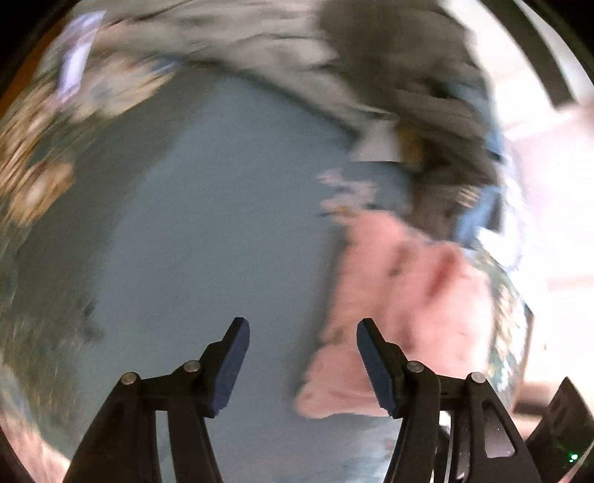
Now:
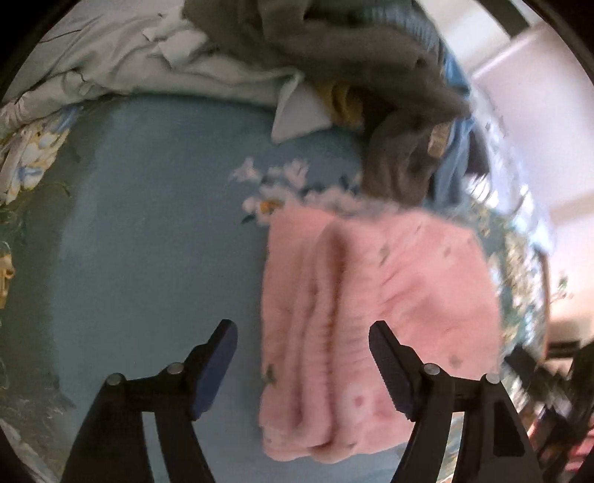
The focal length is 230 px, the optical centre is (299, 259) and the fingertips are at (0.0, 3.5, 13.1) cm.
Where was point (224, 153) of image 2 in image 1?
[315, 156]
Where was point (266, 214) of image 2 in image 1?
[341, 215]
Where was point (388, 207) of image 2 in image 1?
[420, 236]
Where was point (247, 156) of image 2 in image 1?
[330, 164]
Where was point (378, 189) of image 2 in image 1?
[417, 220]
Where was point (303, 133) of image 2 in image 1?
[380, 161]
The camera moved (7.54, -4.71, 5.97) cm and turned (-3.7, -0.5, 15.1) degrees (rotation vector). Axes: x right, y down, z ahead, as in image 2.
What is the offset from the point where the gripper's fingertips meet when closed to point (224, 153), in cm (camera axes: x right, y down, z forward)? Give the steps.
Same point in image 1: (315, 156)
Lens distortion: too large to triangulate
Depth by eye ≈ 24.7 cm
Right of the camera ≈ -9.2 cm
Down from the camera ≈ -12.9 cm
Offset = (right, down, depth) − fingertips = (-9.2, -12.9, 24.7) − (0.0, 3.5, 13.1) = (-9.2, -16.4, 11.6) cm
Between the fingers? no
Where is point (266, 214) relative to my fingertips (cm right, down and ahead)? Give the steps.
Same point in image 1: (341, 215)
Lens distortion: small
Without the rotation = (341, 215) rotated by (3.7, 0.5, -15.1) degrees = (329, 190)
Disparity in x = 329 − 266 = 63 px
Pixels from centre = 329 − 299 = 30 px
Depth = (focal length × move right − pixels from centre × move ahead) ÷ disparity = (230 × 7.54 − 30 × 5.97) ÷ 63 = (1734.2 − 179.1) ÷ 63 = 1555.1 ÷ 63 = 24.7 cm
Right of the camera ≈ -3.6 cm
Down from the camera ≈ -5.0 cm
Offset = (right, down, depth) − fingertips = (-3.6, -5.0, 24.7) − (0.0, 3.5, 13.1) = (-3.6, -8.5, 11.6) cm
Between the fingers? no
